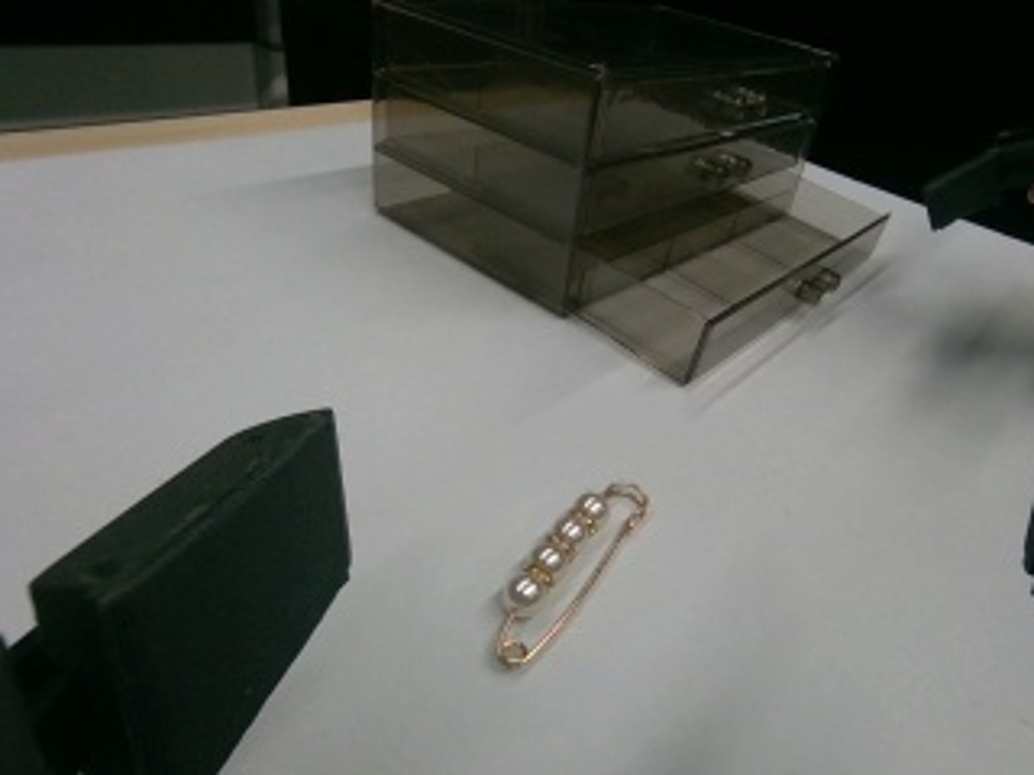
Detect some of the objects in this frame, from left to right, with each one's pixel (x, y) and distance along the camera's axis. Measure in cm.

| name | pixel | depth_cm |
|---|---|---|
| gold pearl safety pin | [547, 563] | 20.0 |
| transparent gray drawer box | [634, 172] | 30.7 |

